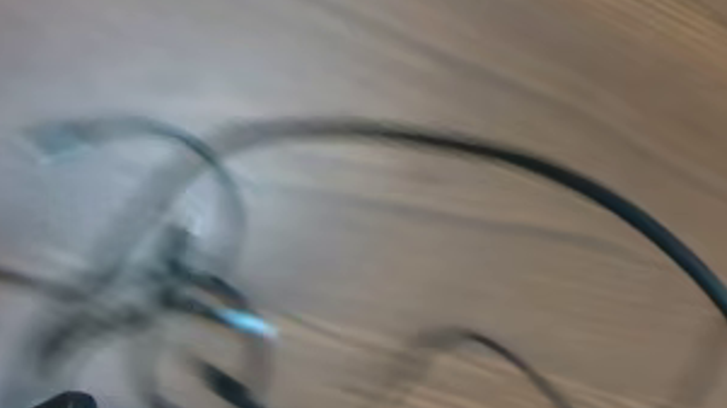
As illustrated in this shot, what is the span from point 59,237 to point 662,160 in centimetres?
49.1

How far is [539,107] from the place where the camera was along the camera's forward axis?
0.627m

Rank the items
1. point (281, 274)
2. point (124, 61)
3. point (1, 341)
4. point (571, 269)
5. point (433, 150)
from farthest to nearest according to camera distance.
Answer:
point (571, 269) → point (433, 150) → point (281, 274) → point (124, 61) → point (1, 341)

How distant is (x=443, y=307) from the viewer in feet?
1.902

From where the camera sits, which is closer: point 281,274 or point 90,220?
point 90,220

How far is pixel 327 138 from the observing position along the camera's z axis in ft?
1.796

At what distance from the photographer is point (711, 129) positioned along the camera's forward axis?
0.715m

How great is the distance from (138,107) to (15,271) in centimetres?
11.3

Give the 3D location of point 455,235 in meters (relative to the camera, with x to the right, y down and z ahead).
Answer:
(0.070, 0.023, 0.588)

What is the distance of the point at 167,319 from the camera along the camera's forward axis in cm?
50.0

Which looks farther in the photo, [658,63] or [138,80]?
[658,63]

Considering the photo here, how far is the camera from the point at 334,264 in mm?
546

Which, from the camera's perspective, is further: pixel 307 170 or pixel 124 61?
pixel 307 170

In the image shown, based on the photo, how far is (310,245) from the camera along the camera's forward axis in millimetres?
539

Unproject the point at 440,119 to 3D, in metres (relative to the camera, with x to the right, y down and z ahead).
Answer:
(0.059, -0.063, 0.585)

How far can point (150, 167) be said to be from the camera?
499 millimetres

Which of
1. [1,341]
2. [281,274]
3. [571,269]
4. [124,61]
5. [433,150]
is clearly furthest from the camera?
[571,269]

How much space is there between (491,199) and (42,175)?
0.305 meters

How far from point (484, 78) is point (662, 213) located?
0.221 metres

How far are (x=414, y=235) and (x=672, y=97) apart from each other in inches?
11.89

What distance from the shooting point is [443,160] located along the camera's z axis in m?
0.585

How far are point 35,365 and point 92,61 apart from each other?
174 millimetres

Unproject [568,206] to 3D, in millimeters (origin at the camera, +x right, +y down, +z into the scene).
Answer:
(170, 2, 635)
